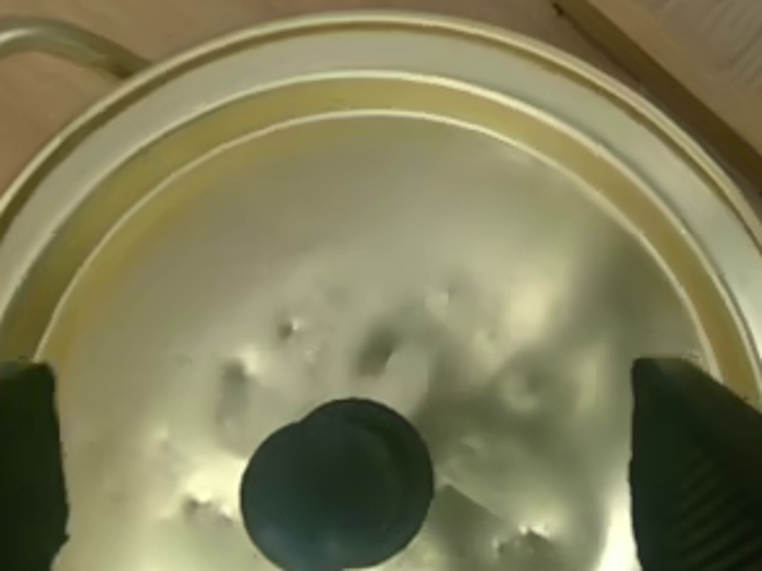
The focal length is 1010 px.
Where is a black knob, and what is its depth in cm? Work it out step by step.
Position in the image: (338, 486)
Edge pixels: (249, 535), (426, 447)
Size in pixels = sqrt((426 - 249)^2 + (535 - 447)^2) = 198 px
Physical size: about 3.5 cm
Distance from the camera = focal length * physical size / size in pixels = 1010 * 3.5 / 198 = 17.9 cm
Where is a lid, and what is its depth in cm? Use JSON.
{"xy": [390, 247], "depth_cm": 21.0}
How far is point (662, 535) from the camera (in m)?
0.104
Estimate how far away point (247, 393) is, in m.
0.203
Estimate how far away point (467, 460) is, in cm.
19.4
